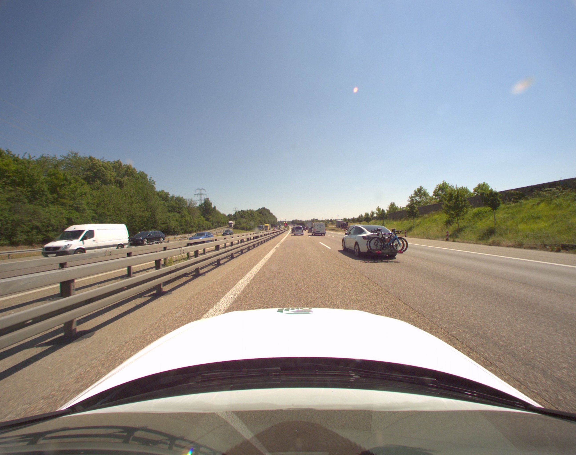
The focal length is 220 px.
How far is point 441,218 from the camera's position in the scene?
35889mm

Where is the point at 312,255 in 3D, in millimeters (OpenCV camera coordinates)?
(1140, 1575, 11931)

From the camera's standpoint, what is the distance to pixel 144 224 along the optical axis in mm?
50210

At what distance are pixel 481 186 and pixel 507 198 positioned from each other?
46798 millimetres

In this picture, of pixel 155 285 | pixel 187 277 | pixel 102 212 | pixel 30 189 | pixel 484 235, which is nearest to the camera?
pixel 155 285

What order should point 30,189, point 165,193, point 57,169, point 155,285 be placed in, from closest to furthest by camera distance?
point 155,285
point 30,189
point 57,169
point 165,193

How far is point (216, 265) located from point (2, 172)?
39596mm

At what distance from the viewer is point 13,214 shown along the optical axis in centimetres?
2487

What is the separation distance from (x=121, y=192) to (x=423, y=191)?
255 feet

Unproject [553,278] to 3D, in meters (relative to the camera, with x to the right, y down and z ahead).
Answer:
(7.40, 1.45, 6.11)

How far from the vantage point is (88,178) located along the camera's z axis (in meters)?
46.6

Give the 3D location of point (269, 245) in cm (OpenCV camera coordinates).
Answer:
(-191, 166, 1850)

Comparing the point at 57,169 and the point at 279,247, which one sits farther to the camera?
the point at 57,169

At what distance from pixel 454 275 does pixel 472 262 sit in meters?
3.27

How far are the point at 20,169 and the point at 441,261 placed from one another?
152ft

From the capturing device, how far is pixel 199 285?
19.6ft

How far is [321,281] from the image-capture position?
6077 millimetres

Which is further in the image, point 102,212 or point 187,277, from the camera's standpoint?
point 102,212

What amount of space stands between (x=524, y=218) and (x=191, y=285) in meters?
27.8

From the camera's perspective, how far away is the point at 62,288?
2997 millimetres

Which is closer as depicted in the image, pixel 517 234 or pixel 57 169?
pixel 517 234

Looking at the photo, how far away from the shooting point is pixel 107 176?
1844 inches

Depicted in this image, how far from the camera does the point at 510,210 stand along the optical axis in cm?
2211
